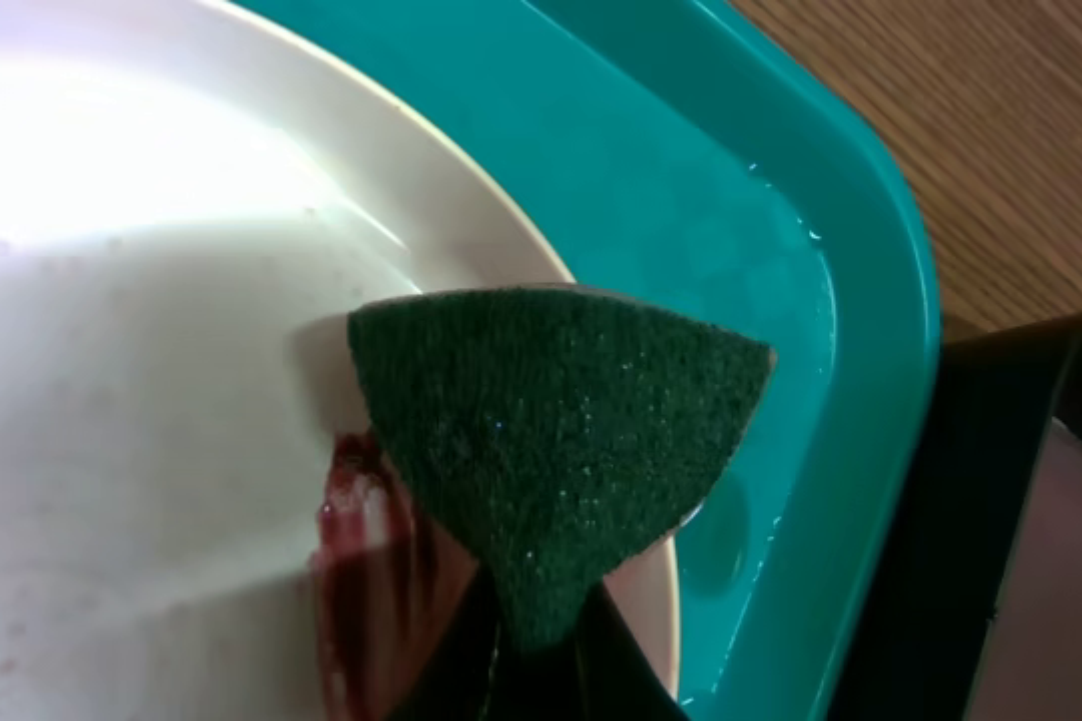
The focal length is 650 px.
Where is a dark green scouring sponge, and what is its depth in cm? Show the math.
Location: (564, 399)
Opposite edges: (420, 502), (688, 320)
Apparent size = √((688 - 420)² + (502 - 320)²) = 324 px
True size ≈ 4.1 cm
Distance from the camera = focal length × true size / apparent size = 650 × 4.1 / 324 = 8.2 cm
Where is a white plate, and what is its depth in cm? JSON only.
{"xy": [175, 189], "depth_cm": 9.4}
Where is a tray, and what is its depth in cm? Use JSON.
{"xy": [706, 183], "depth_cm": 13.7}
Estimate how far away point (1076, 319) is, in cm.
12.0
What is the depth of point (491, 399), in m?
0.081
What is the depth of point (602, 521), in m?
0.077
